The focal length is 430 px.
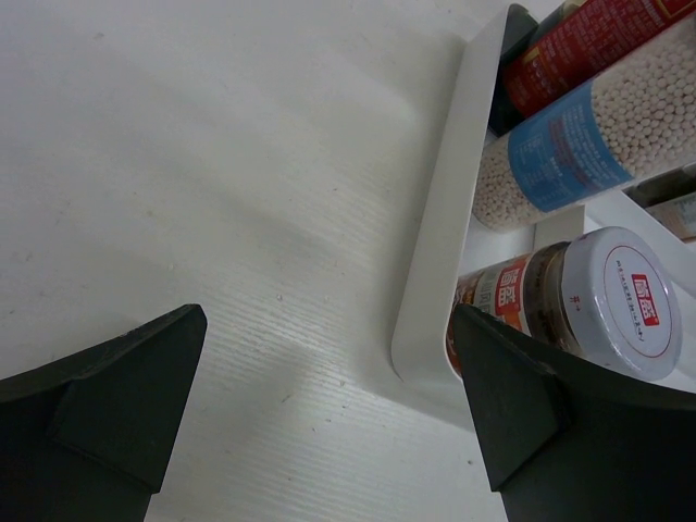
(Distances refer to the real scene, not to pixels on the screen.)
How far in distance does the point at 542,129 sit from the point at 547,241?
0.286ft

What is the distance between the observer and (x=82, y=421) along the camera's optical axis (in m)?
0.082

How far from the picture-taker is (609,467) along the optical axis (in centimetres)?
6.3

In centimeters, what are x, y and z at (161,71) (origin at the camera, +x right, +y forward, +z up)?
(-8.5, 20.0, 9.3)

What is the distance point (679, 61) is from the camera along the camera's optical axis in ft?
0.557

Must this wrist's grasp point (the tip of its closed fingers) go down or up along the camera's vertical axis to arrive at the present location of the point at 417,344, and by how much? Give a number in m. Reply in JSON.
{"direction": "down", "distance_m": 0.019}

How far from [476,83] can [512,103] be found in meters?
0.032

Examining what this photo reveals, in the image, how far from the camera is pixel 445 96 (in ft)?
0.966

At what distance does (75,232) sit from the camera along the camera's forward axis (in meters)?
0.166

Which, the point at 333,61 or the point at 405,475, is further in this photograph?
the point at 333,61

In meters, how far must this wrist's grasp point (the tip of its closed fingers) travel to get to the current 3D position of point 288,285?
0.057

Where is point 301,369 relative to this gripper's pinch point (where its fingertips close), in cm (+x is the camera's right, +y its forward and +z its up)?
(-1.3, 4.5, -3.0)

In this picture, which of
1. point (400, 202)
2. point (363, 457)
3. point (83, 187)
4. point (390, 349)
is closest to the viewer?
point (83, 187)

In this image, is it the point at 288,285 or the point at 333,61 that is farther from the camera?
the point at 333,61

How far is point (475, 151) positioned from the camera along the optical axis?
0.752 ft

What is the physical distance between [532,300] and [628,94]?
10.5cm

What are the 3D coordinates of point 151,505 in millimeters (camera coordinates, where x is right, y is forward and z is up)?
(-50, 110, -63)

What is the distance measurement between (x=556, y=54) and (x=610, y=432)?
0.836 ft

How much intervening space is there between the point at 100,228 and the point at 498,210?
21.4cm

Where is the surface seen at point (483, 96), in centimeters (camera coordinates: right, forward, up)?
(8.6, 25.1, 10.2)

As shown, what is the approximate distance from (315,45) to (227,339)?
0.591ft

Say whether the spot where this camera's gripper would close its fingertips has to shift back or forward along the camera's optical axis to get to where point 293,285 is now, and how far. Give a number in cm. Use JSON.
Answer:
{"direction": "forward", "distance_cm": 5.4}

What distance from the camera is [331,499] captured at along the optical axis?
7.29 inches

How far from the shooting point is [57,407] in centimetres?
7.5

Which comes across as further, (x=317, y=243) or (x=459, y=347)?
(x=317, y=243)

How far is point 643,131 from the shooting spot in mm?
185

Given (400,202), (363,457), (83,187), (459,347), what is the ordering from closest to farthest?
(459,347)
(83,187)
(363,457)
(400,202)
